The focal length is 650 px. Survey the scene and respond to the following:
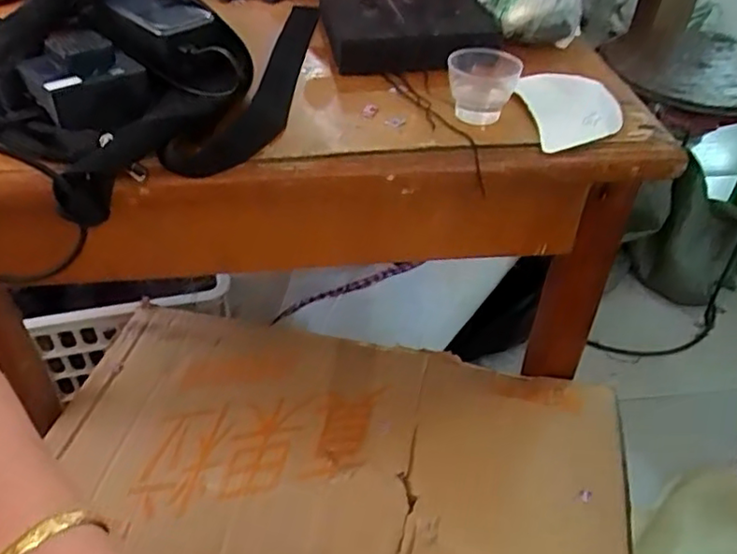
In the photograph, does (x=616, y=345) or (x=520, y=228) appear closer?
(x=520, y=228)

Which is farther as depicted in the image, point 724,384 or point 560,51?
point 724,384

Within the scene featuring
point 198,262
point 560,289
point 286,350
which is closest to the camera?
point 198,262

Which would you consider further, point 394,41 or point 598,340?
point 598,340

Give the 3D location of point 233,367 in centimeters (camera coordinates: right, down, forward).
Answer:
(-14.0, 9.3, 66.8)

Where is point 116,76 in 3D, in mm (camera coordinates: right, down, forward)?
(-193, -154, 495)

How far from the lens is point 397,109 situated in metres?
0.513

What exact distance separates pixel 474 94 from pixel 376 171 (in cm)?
10.3

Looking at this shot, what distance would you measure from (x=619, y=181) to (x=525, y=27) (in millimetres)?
184

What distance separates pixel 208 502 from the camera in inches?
22.61

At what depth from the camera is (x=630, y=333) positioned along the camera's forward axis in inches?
44.13

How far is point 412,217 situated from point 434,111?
0.287ft

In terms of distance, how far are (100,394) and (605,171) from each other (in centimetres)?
52.1

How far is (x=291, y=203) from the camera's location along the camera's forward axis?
0.485 m

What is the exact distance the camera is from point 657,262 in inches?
46.30

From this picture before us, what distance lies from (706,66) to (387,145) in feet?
2.516

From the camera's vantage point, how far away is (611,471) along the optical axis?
0.586m

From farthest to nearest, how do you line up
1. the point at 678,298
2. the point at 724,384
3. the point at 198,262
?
1. the point at 678,298
2. the point at 724,384
3. the point at 198,262

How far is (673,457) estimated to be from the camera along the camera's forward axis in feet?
3.326

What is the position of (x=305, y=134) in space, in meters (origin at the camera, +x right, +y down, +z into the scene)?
(-0.048, -0.108, 0.492)

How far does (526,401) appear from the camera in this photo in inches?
25.40

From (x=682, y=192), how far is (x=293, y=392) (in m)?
0.894

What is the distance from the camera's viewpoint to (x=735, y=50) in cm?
100.5
